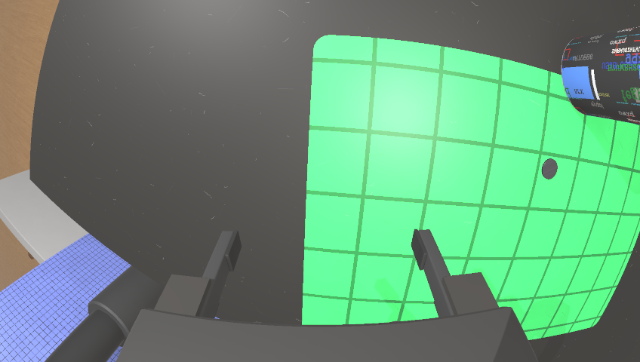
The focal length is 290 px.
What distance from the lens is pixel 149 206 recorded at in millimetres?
263

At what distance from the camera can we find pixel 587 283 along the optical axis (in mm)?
236

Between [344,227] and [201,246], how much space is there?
14.3cm

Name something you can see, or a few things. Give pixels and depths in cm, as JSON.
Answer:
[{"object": "coin", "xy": [549, 168], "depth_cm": 20.7}, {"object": "can", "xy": [604, 75], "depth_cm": 12.8}]

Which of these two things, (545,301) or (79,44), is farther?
(545,301)

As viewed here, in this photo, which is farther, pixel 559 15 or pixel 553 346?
pixel 553 346

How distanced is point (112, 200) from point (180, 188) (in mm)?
102

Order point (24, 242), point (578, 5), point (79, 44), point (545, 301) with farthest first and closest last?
point (24, 242) → point (545, 301) → point (79, 44) → point (578, 5)

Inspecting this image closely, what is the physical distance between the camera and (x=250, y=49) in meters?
0.21

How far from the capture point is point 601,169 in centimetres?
20.0

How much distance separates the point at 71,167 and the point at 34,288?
29.0 centimetres

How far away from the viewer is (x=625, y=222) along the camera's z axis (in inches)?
8.23

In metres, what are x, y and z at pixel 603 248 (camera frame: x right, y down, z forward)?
(0.335, 0.080, 0.221)

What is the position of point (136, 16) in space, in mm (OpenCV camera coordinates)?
(-175, -158, 210)

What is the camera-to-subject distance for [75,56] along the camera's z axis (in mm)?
226

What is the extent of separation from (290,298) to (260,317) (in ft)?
0.15

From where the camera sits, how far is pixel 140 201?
0.26 meters

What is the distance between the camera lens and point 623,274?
0.23 m
